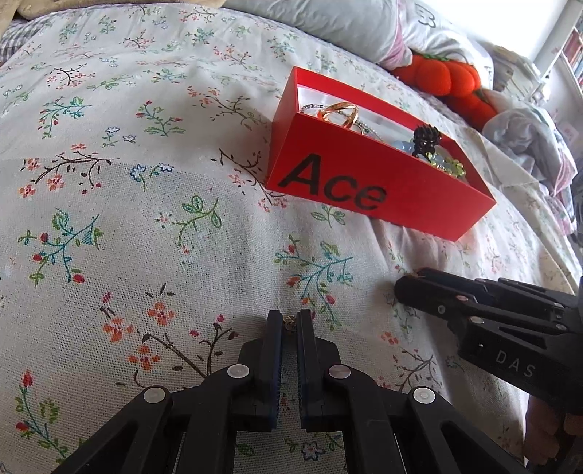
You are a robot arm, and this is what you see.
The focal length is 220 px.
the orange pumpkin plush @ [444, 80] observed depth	64.3 cm
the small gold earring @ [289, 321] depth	11.9 cm
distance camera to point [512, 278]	23.7 cm
